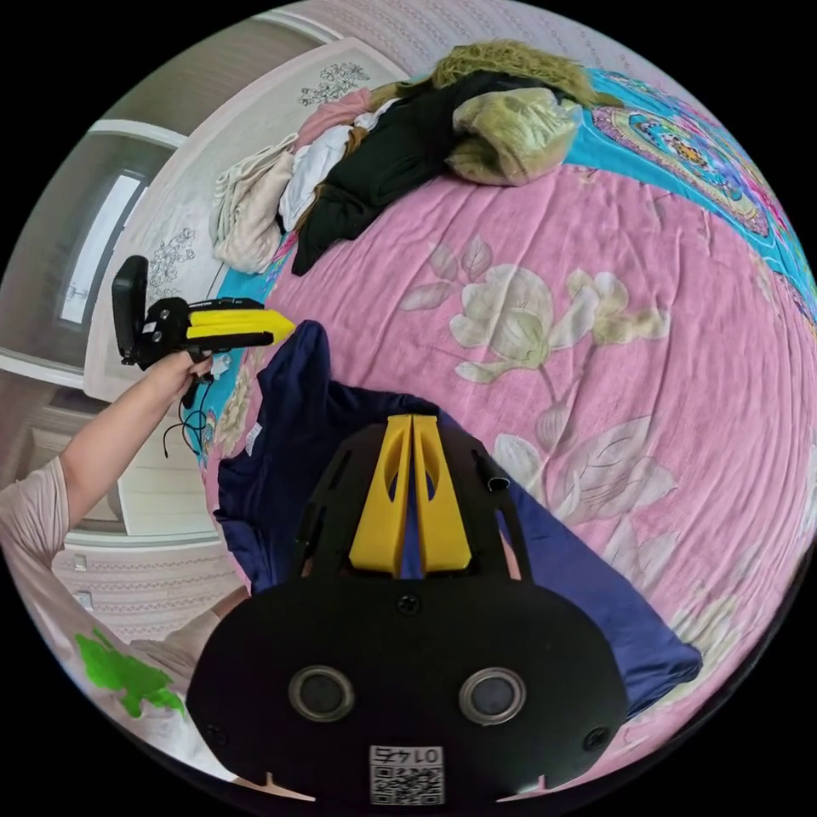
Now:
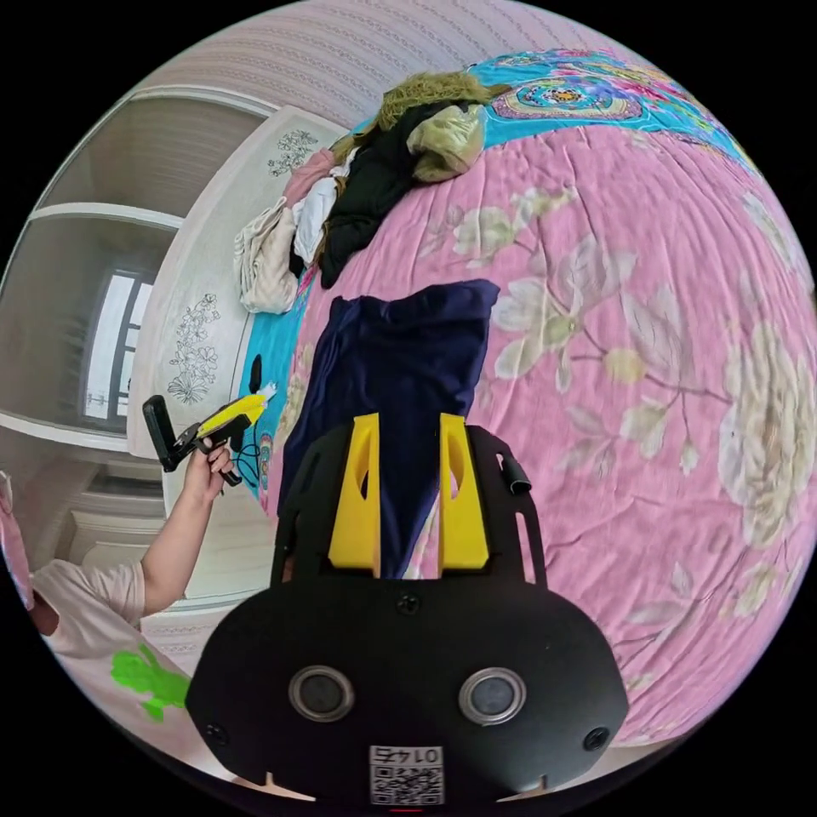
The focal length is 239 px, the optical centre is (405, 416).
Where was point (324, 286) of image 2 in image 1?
[294, 271]
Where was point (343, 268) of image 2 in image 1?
[319, 258]
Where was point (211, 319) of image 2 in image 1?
[184, 258]
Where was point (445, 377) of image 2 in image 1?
hidden
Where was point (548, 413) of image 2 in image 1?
hidden
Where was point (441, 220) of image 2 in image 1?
[454, 255]
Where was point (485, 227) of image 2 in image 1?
[510, 310]
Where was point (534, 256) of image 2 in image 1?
[554, 412]
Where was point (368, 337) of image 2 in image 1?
[310, 393]
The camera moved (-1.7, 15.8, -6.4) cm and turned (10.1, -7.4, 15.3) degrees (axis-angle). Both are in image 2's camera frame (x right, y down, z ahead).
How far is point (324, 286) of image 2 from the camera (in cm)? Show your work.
Same point in image 1: (294, 271)
Lens distortion: too large to triangulate
Estimated depth ≈ 46.6 cm
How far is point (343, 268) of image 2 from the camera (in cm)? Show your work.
Same point in image 1: (319, 258)
Lens distortion: too large to triangulate
Estimated depth ≈ 44.3 cm
